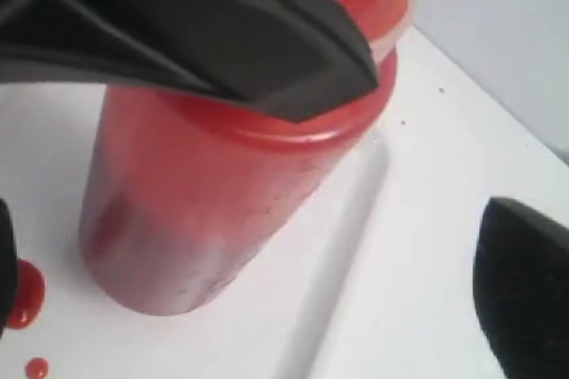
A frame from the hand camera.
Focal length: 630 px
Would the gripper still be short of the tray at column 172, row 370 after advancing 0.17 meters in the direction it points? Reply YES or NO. NO
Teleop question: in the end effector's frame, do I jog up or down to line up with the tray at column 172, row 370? down
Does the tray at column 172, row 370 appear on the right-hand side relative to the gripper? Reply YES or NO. NO
